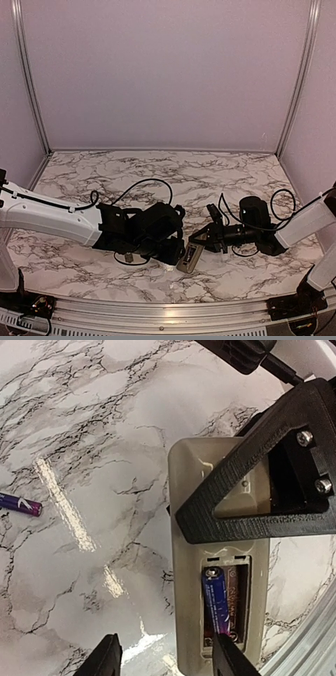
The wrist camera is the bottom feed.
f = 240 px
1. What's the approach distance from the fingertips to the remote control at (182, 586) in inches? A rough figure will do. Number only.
1
